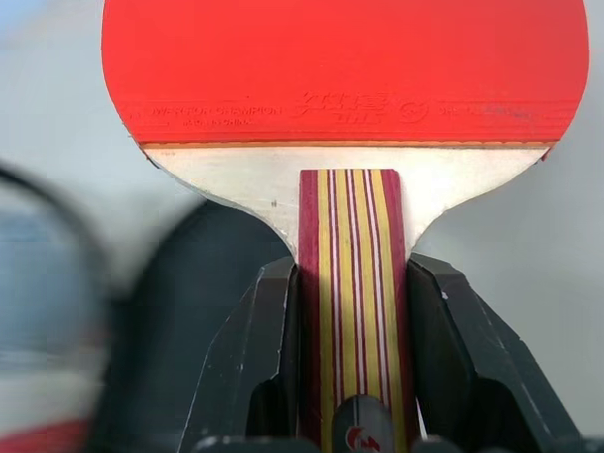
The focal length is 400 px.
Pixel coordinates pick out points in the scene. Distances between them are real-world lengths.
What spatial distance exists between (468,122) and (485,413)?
7.5 cm

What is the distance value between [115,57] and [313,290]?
0.279ft

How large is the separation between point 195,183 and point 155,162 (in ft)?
0.043

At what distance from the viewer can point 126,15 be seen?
11.0cm

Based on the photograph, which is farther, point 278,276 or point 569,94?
point 569,94

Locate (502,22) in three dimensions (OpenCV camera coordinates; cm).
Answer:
(5.7, -5.8, 11.1)

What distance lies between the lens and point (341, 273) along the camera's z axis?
0.281 feet

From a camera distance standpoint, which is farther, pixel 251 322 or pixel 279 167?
pixel 279 167

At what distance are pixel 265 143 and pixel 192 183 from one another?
22 mm

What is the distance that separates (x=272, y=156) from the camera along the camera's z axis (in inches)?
4.09

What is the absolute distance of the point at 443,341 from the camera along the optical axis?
2.66 inches

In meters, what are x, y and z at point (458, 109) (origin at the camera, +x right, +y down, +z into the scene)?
(0.043, -0.032, 0.108)

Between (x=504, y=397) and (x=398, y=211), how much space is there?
0.153ft

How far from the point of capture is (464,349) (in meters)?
0.062

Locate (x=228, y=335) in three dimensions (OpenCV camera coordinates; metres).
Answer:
(-0.012, 0.018, 0.065)

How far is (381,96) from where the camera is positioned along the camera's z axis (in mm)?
108

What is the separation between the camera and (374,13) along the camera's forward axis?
11.0cm

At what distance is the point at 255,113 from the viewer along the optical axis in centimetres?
10.7

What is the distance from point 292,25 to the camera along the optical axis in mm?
110
